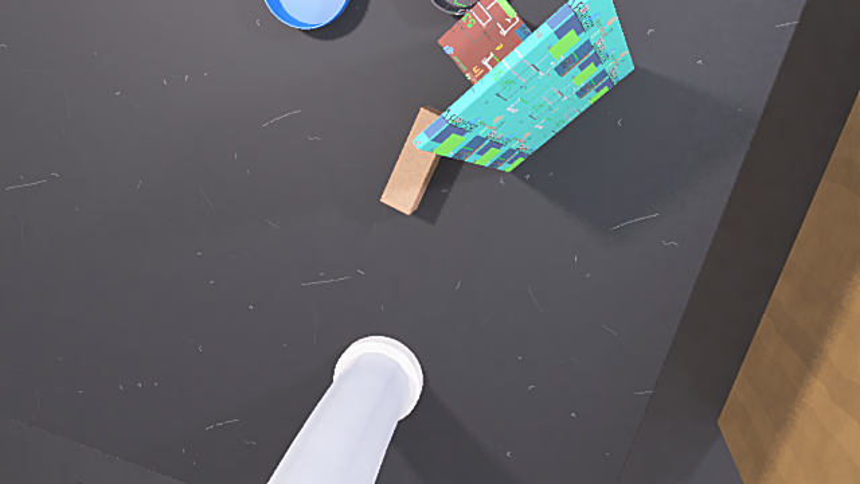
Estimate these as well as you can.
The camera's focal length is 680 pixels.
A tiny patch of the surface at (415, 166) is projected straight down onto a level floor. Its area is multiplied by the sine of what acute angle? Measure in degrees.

90 degrees

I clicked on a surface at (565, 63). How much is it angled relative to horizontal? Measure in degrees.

76 degrees

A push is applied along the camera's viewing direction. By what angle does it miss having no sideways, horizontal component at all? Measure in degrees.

18 degrees

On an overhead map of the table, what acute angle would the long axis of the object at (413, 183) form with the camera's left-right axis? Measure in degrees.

65 degrees

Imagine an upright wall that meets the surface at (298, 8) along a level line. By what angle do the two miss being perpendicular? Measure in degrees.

0 degrees

